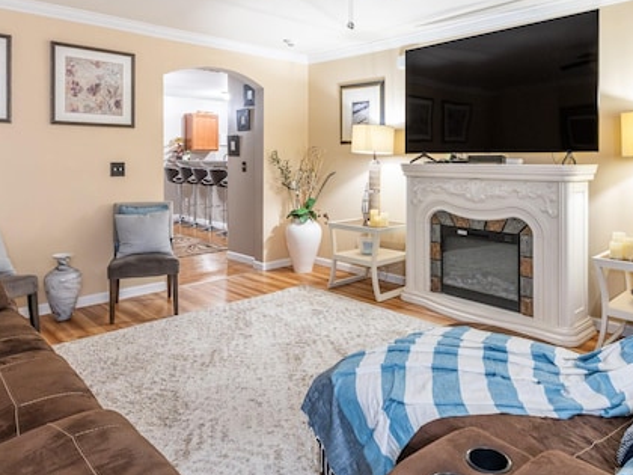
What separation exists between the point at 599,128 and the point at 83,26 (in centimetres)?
414

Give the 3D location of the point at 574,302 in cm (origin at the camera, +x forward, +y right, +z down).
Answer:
(359, 182, 44)

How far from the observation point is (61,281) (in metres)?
3.69

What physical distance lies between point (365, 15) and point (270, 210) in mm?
2443

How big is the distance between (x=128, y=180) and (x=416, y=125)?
2720 millimetres

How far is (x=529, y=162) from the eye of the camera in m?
4.03

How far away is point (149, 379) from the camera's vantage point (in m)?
2.81

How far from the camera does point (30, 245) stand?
3.78 m

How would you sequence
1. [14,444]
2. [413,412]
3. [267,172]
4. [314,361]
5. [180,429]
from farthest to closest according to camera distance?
[267,172], [314,361], [180,429], [413,412], [14,444]

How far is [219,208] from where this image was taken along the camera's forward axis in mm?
8065

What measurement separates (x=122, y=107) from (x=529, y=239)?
3.57m

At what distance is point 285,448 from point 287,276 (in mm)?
3167

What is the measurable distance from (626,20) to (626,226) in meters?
1.48

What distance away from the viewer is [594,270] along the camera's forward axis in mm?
3888

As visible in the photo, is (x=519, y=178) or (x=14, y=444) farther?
(x=519, y=178)

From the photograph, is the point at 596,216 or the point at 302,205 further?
the point at 302,205

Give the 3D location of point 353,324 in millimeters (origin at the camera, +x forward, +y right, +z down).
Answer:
(3774, 271, 655)

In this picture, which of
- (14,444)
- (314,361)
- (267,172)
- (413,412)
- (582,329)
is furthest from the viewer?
(267,172)

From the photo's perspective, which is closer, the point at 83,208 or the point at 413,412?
the point at 413,412

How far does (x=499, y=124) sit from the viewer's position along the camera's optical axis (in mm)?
3905

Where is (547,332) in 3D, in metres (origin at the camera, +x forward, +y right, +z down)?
(3.62, 1.64, 0.66)

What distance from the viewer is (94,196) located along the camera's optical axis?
4105 millimetres

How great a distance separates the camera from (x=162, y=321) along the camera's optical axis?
147 inches
